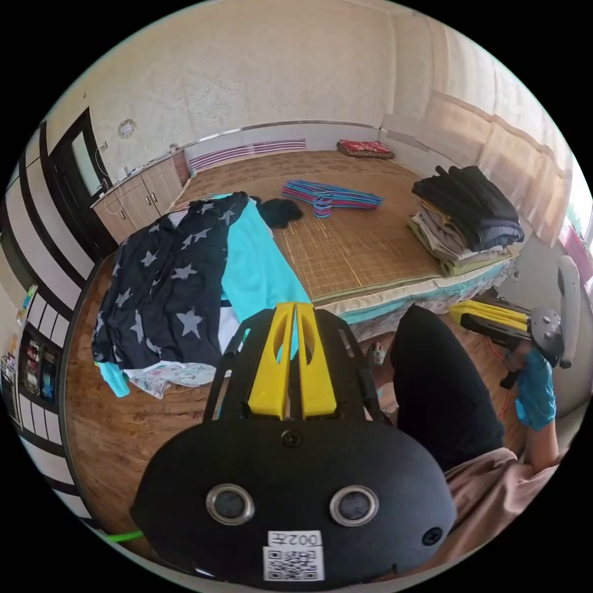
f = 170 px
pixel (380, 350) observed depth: 88.3 centimetres
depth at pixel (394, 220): 70.3 centimetres
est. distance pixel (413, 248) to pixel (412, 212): 37.2 centimetres
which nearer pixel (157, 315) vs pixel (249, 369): pixel (249, 369)
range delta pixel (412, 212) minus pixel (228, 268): 33.2 centimetres
